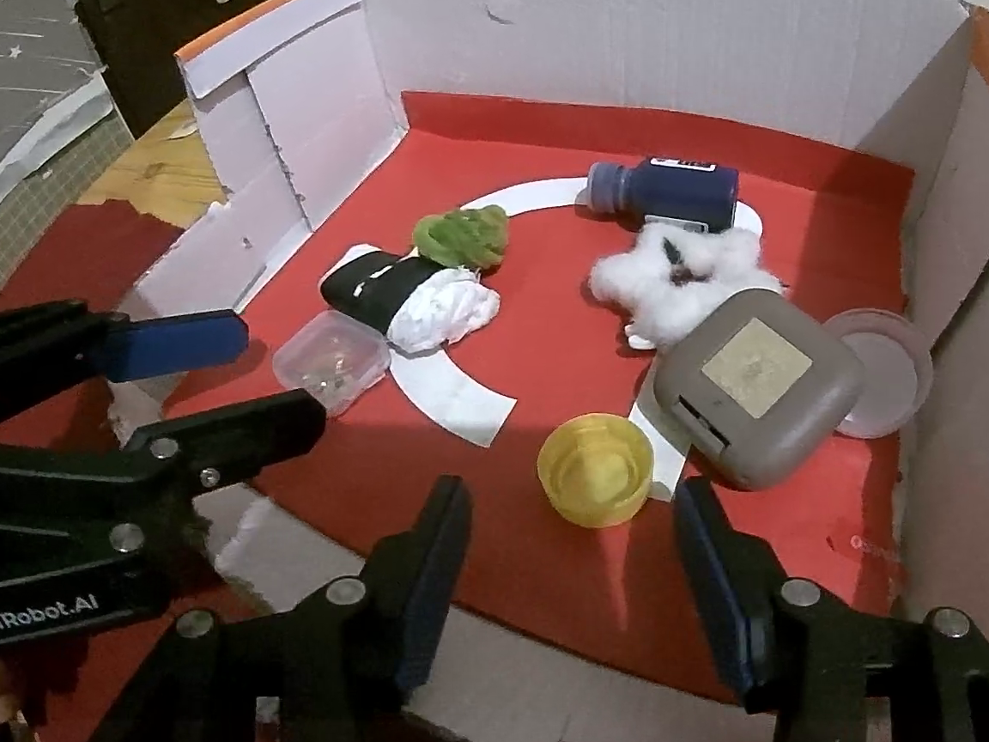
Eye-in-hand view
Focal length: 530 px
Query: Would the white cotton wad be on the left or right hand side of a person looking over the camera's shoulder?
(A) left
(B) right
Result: B
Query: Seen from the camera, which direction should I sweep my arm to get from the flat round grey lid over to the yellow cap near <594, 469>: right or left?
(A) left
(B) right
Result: A
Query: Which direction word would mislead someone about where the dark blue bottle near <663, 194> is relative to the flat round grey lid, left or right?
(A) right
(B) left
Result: A
